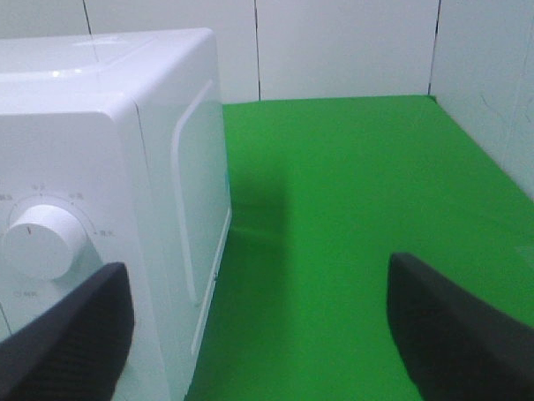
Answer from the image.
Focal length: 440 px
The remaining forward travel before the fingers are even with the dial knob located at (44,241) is 0.10 meters.
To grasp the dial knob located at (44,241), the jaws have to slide left.
